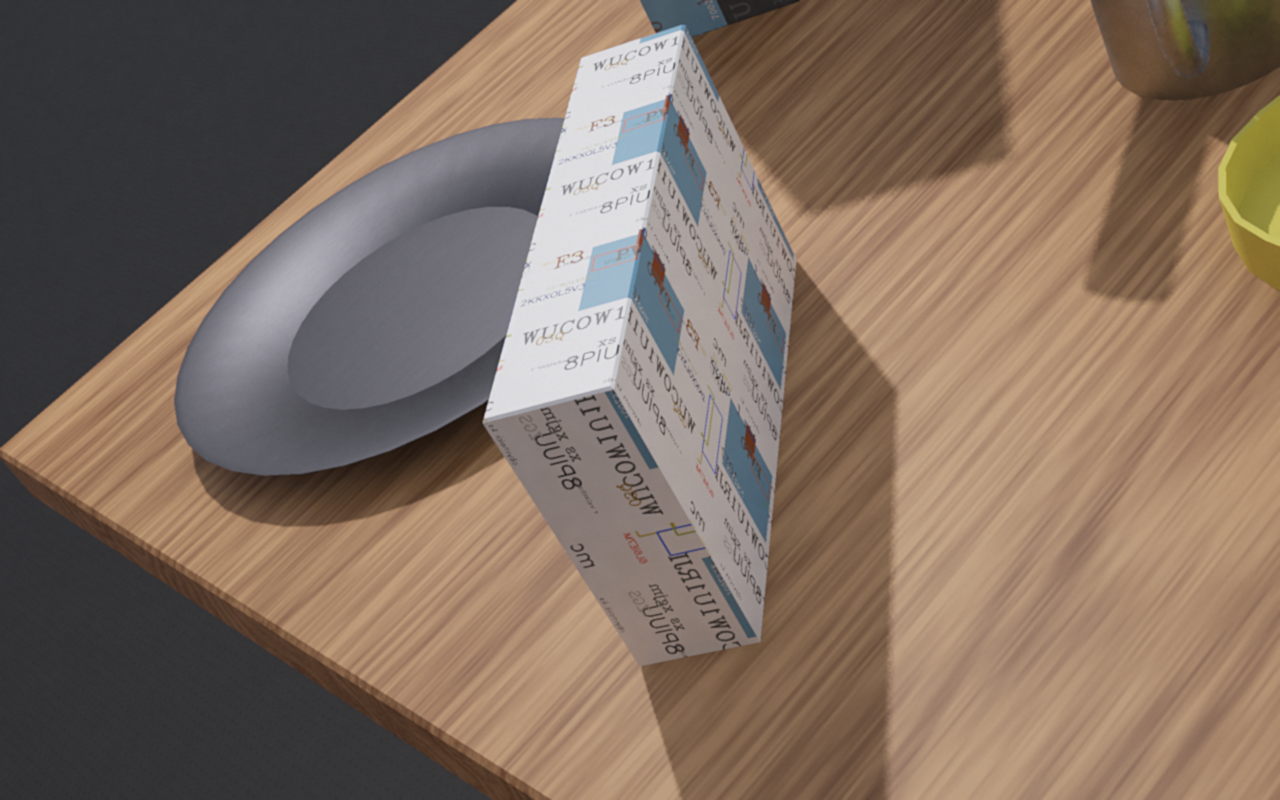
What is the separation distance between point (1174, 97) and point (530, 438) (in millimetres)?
274

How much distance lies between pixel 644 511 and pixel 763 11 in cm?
35.9

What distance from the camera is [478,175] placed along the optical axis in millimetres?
765

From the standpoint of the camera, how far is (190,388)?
2.381 feet

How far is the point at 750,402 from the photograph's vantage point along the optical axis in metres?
0.557

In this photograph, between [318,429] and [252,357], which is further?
[252,357]

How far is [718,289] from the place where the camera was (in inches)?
21.81

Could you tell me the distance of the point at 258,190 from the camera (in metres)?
2.359

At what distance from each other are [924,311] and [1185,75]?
10.8cm

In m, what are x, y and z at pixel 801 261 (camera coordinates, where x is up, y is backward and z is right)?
(0.047, -0.641, 0.055)

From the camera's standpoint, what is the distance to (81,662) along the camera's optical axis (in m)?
1.755

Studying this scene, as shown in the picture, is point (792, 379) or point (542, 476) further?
point (792, 379)

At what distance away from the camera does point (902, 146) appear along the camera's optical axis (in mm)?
667

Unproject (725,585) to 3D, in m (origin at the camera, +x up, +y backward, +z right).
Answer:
(-0.050, -0.500, 0.023)

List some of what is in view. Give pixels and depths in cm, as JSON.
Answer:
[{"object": "box", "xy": [652, 354], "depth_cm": 48.9}]

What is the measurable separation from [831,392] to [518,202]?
20.9 centimetres

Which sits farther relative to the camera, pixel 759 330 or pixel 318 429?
pixel 318 429

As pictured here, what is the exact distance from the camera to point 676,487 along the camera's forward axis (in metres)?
0.482
